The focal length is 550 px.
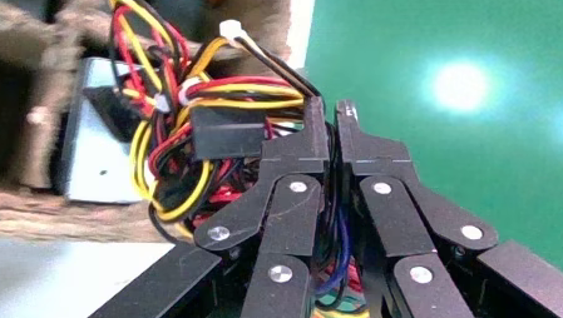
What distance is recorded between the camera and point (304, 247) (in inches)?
3.87

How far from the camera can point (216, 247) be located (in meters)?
0.10

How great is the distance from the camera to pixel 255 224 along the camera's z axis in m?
0.11

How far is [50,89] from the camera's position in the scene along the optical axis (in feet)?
0.84

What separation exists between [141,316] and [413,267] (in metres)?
0.04

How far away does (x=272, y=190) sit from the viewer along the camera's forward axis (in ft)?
0.39

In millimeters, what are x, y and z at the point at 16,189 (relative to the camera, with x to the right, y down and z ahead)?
(-125, 14, 262)

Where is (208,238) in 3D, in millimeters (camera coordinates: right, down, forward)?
(-13, 14, 102)

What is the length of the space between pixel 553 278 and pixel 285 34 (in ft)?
0.71

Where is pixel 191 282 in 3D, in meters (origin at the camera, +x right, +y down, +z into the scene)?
(-0.015, 0.020, 0.091)

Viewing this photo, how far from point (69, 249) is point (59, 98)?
287 millimetres

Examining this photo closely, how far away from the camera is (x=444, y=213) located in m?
0.11

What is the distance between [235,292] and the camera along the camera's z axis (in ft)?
0.34

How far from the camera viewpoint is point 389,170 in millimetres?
124

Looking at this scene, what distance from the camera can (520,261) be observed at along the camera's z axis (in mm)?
94
